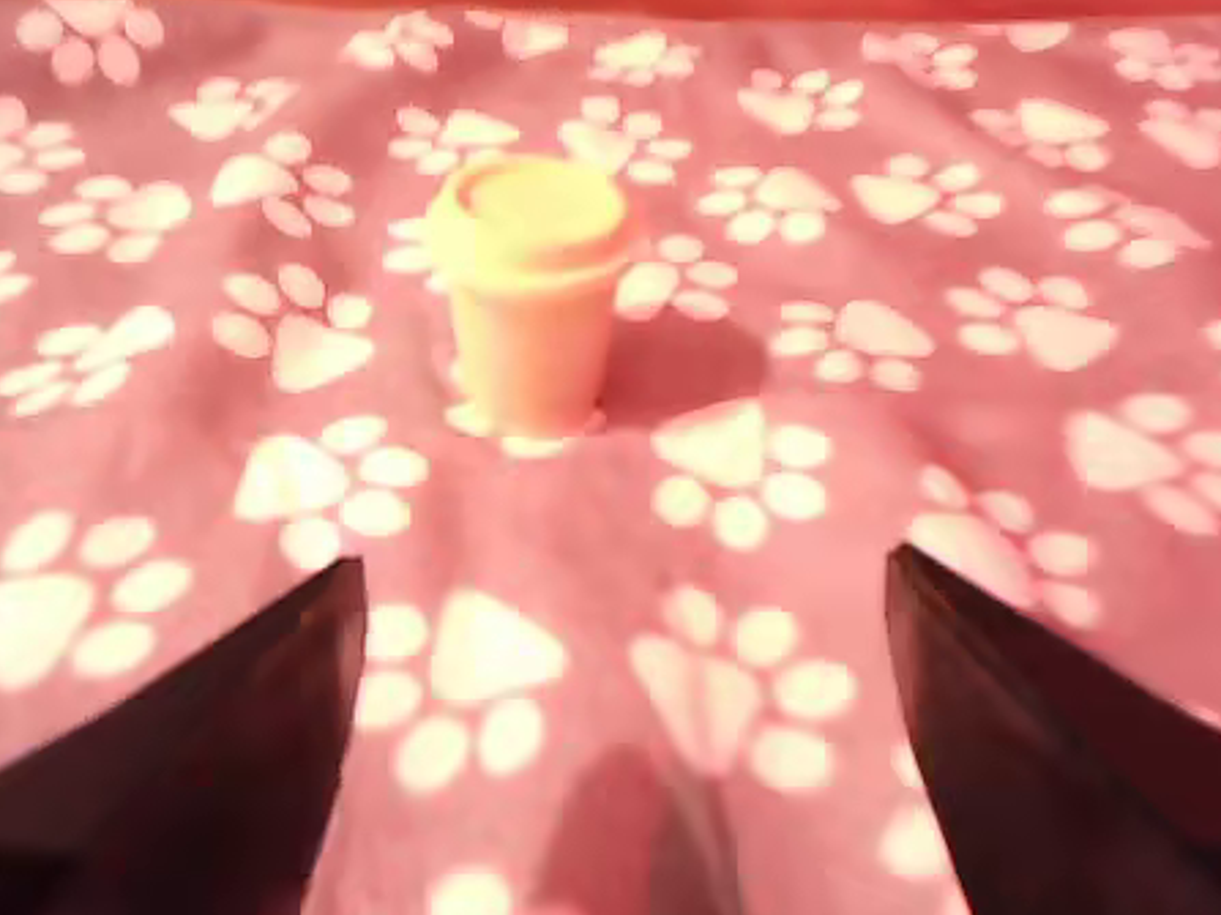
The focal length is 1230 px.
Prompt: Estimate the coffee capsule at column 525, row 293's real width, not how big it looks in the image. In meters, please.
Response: 0.027 m

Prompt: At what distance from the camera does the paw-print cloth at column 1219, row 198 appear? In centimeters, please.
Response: 28.6 cm

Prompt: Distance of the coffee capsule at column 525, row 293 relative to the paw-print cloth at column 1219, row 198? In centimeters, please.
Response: 18.4 cm

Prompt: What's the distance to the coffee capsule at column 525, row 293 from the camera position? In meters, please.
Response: 0.192 m

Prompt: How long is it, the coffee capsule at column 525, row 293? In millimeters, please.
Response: 49 mm

